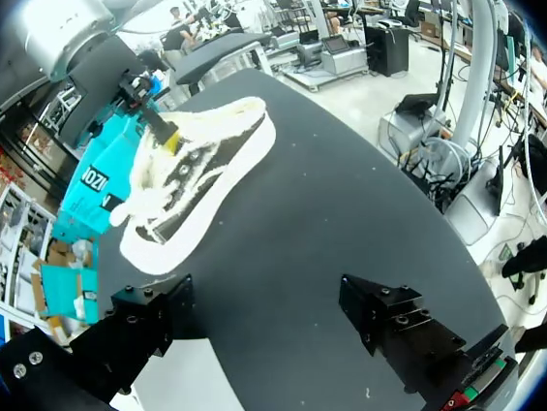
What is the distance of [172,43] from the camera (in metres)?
2.126

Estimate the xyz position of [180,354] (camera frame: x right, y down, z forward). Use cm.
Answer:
(-13.1, 21.3, 21.3)

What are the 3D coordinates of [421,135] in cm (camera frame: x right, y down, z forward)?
(74.7, -35.3, 78.6)

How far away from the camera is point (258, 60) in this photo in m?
1.181

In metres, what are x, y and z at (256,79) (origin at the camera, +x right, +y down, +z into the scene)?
(-0.052, -0.402, 0.566)

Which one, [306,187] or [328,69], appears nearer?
[306,187]

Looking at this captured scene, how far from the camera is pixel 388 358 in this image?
0.158 feet

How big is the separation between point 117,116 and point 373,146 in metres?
0.818

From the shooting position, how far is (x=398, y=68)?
1526 millimetres

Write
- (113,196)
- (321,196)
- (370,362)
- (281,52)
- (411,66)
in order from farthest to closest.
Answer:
(281,52) → (411,66) → (113,196) → (321,196) → (370,362)

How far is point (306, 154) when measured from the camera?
334mm

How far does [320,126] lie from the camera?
1.183 feet

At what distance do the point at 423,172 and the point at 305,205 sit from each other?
92.1cm

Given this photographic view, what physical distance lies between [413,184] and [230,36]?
84.25 inches

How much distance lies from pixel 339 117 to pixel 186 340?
160.8 centimetres

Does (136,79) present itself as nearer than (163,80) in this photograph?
Yes

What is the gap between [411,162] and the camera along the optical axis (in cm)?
85.9

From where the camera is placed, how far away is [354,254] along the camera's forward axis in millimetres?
230

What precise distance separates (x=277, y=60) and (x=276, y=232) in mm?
2994

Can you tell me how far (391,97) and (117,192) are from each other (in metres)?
1.980

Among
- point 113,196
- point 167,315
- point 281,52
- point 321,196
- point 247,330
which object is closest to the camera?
point 167,315

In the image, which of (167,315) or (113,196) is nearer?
(167,315)

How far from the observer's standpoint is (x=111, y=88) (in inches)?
4.80
